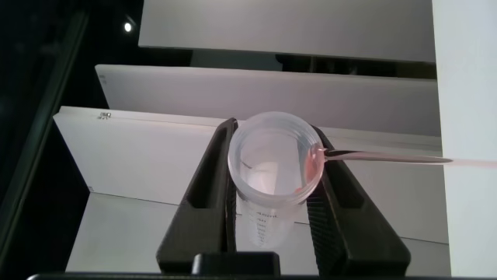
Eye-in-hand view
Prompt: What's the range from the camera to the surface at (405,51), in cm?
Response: 128.9 cm

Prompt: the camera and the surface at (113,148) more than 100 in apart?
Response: nope

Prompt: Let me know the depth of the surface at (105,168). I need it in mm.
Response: 1066 mm

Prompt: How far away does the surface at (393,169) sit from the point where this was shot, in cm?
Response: 79.5 cm

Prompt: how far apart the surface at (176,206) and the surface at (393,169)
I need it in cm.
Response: 85.6 cm

